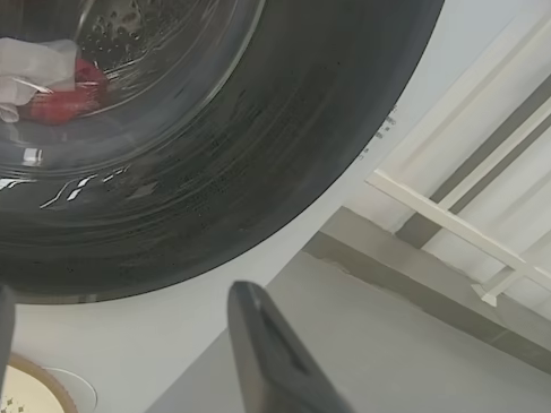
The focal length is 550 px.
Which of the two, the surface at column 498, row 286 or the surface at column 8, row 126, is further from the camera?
Probably the surface at column 498, row 286.
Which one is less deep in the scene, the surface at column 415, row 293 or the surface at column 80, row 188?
It's the surface at column 80, row 188.
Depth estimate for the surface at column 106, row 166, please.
Somewhere near 40.5 cm.
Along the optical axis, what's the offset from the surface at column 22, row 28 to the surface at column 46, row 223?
About -5.9 cm.
